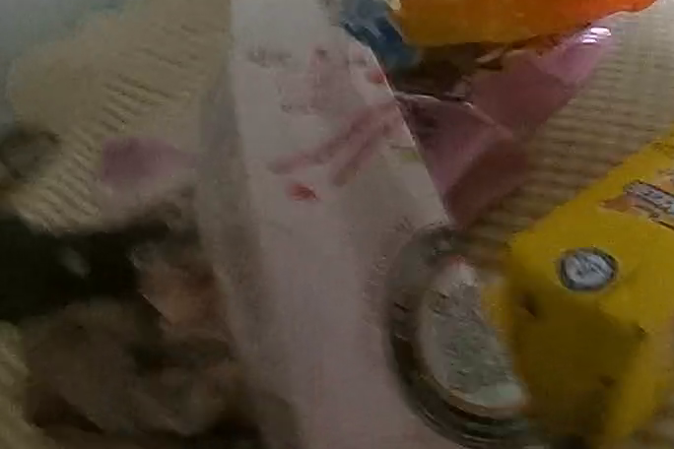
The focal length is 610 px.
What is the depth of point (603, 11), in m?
0.173
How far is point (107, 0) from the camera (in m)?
0.635
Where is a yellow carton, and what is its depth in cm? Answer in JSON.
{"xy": [624, 279], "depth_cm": 12.7}
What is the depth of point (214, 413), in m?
0.138
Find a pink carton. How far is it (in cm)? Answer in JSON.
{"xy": [388, 395], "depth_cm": 10.6}
